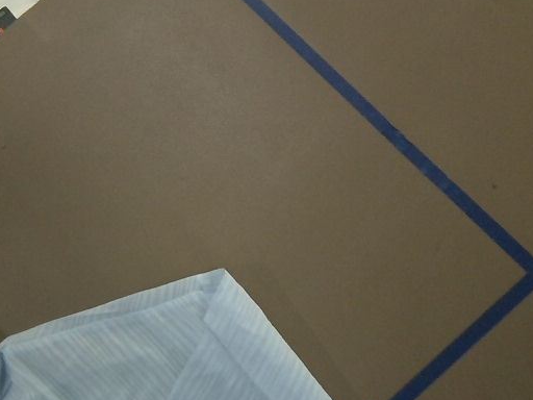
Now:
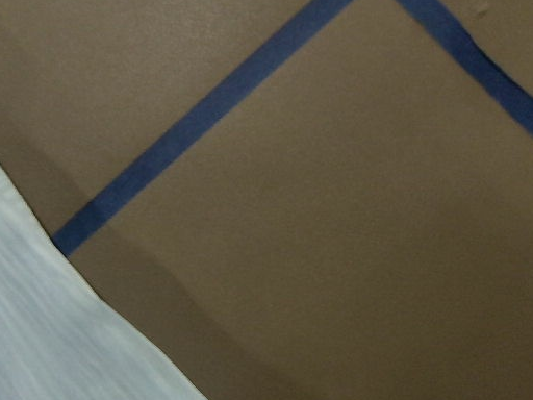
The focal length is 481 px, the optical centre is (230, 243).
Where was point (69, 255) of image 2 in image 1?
out of view
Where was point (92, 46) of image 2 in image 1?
[371, 312]
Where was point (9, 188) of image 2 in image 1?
[327, 397]
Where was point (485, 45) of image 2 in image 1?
out of view
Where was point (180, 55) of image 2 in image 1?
[427, 320]
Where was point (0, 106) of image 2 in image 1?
[315, 346]
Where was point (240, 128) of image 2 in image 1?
[468, 365]
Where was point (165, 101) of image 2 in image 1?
[420, 347]
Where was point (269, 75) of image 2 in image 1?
[482, 335]
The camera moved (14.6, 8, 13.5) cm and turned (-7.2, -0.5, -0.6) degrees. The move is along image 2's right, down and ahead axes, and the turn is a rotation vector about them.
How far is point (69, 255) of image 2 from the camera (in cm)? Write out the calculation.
In image 1: out of view, so can't triangulate
Depth by eye ≈ 17.7 cm
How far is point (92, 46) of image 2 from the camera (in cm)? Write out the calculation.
In image 1: (371, 312)
Lens distortion: small
Without the rotation = (371, 312) rotated by (7.2, 0.5, 0.6) degrees = (374, 253)
Disparity in x = 374 - 92 = 282 px
Pixels from centre = 374 - 230 = 144 px
Depth = (focal length * move right - pixels from centre * move ahead) / disparity = (481 * 14.6 - 144 * 13.5) / 282 = (7022.6 - 1944) / 282 = 5078.6 / 282 = 18.0 cm
